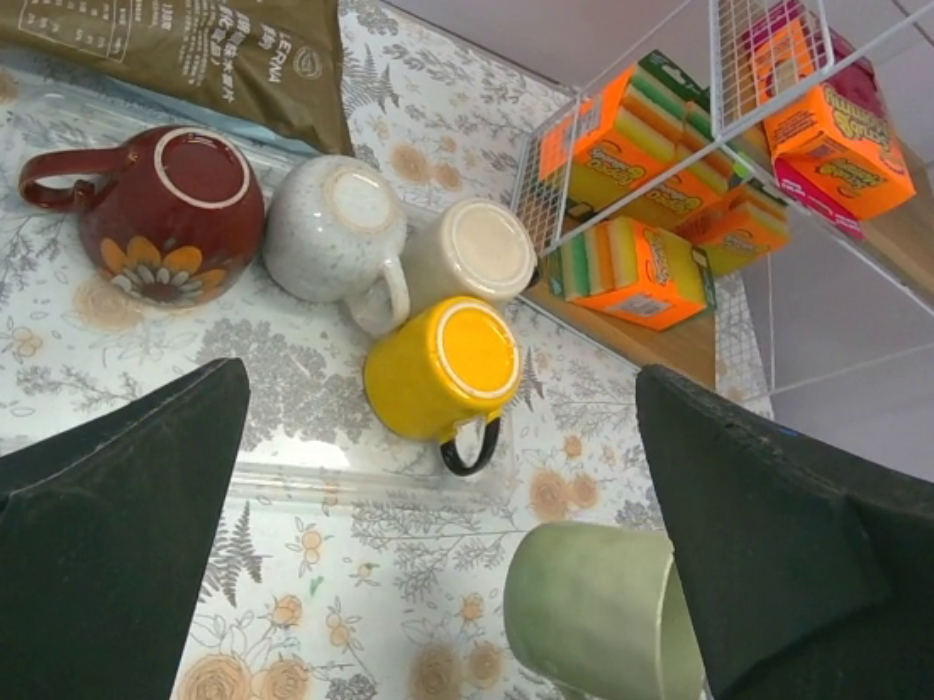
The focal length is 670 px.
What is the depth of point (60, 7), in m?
0.39
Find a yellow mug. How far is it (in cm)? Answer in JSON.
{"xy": [443, 373], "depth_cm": 43.1}
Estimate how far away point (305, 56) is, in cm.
51.8
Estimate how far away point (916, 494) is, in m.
0.08
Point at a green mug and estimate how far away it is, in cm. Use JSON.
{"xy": [597, 616], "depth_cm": 31.6}
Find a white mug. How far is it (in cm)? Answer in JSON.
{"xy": [477, 251], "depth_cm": 48.5}
